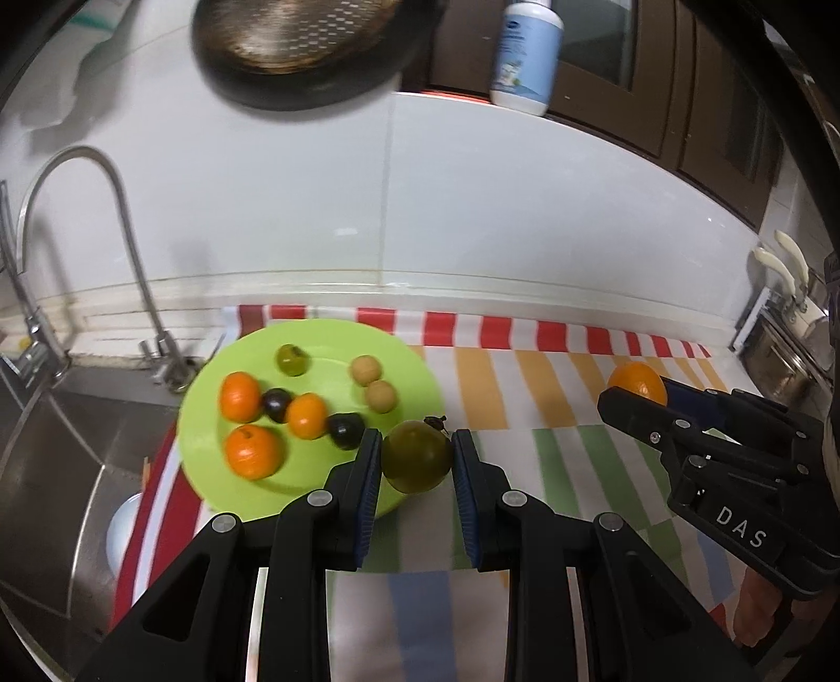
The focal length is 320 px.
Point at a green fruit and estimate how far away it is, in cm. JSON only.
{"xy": [417, 456], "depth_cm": 10.5}
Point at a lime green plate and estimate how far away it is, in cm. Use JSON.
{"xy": [320, 341], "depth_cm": 31.0}
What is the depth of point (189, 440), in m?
0.199
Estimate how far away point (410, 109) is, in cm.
22.4
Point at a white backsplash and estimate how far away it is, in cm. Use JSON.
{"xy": [472, 221], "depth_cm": 30.3}
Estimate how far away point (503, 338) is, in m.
0.359
